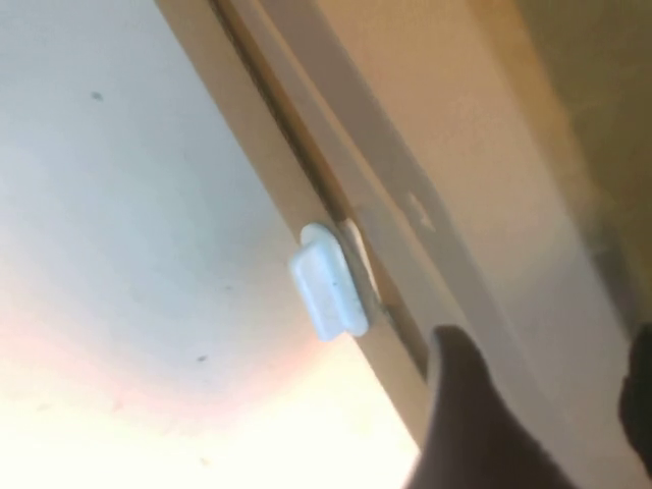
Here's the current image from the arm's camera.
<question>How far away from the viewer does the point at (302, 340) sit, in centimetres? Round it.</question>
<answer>33 centimetres.</answer>
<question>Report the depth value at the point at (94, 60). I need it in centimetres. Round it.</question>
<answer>29 centimetres.</answer>
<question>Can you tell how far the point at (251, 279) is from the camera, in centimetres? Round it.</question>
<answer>32 centimetres.</answer>
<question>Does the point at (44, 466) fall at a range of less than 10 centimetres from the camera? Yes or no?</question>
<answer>No.</answer>
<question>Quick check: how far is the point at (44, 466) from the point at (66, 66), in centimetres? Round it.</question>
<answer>17 centimetres.</answer>
